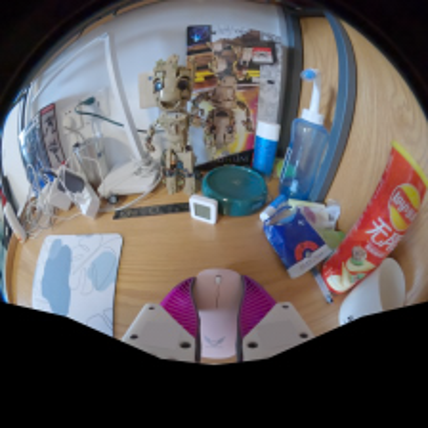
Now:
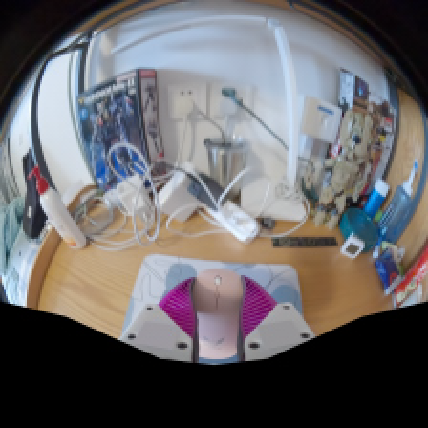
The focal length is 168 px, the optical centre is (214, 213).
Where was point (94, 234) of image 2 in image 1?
[30, 230]
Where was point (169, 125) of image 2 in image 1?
[64, 139]
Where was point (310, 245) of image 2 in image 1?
[150, 213]
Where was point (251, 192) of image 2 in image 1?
[112, 175]
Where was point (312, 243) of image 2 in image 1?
[154, 211]
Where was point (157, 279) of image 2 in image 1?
[46, 251]
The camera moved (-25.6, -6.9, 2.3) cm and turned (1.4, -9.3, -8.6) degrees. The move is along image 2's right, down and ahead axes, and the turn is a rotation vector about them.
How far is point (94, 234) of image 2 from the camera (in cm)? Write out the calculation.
In image 1: (30, 230)
Lens distortion: too large to triangulate
Depth ≈ 30.4 cm
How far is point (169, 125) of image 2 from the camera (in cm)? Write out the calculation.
In image 1: (64, 139)
Lens distortion: too large to triangulate
Depth ≈ 34.6 cm
